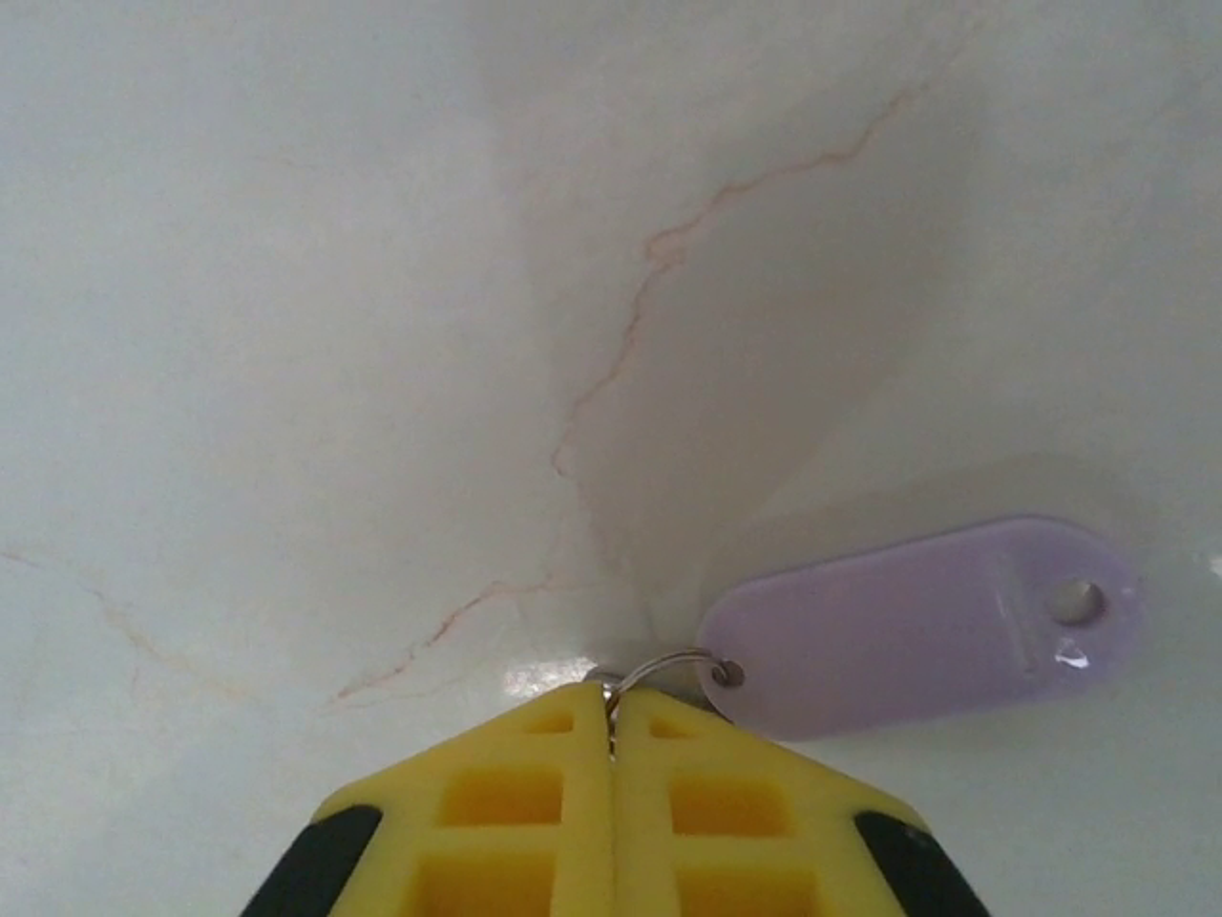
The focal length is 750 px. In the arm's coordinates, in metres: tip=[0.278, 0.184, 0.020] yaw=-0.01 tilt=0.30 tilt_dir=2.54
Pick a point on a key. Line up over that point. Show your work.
Key: pixel (917, 627)
Spot straight below the gripper: (630, 694)
Error right in the picture: about 0.035 m
Error up in the picture: about 0.015 m
Picture right, in the arm's axes = (cos(yaw), sin(yaw)) = (cos(-0.01), sin(-0.01)) = (1.000, -0.010)
Picture up, in the arm's axes = (-sin(yaw), cos(yaw)) = (0.010, 1.000)
Move = error right * picture right + error up * picture up = 0.035 * (1.000, -0.010) + 0.015 * (0.010, 1.000) = (0.035, 0.015) m
Target = tip + move = (0.278, 0.184) + (0.035, 0.015) = (0.313, 0.199) m
Distance to move = sqrt(0.035^2 + 0.015^2) = 0.038 m
Lined up before moving (within 0.02 m)? 0.038 >= 0.02, so no
